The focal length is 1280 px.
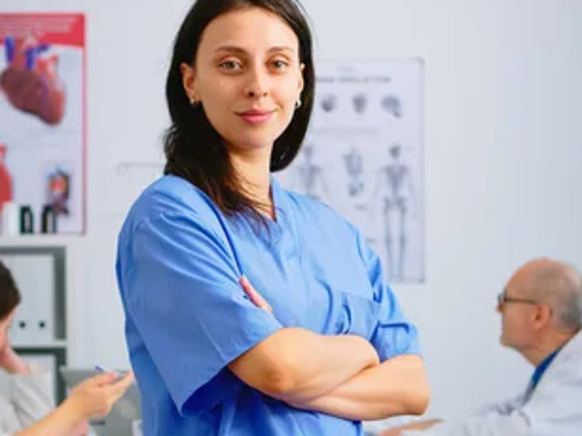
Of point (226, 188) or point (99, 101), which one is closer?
point (226, 188)

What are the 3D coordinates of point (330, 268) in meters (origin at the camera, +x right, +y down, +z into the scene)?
(0.05, 0.07, 1.70)

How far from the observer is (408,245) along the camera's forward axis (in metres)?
5.47

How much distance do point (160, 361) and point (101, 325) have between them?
397 cm

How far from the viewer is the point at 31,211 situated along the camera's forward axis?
5.32m

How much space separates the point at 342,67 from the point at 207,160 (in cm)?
389

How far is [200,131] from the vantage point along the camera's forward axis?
5.47 feet

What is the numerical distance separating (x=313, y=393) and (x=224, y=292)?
6.5 inches

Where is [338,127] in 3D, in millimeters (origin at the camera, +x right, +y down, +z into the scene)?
(203, -386, 5489)

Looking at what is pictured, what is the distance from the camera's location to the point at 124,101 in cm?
547

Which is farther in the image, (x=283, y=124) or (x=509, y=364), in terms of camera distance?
(x=509, y=364)

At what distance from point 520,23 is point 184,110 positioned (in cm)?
404

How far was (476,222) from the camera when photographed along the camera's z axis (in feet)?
17.9

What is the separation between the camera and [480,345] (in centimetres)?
544

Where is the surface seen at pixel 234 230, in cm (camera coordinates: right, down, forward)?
(-7, 2, 160)

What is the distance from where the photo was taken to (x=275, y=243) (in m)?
1.65

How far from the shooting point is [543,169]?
5.48 metres

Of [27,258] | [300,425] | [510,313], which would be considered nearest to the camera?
[300,425]

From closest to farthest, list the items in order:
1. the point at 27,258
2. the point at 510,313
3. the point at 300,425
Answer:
the point at 300,425
the point at 510,313
the point at 27,258

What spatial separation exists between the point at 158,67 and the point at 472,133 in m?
1.37

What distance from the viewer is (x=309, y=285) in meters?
1.66

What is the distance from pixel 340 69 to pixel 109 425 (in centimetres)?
240

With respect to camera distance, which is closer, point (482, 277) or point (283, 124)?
point (283, 124)
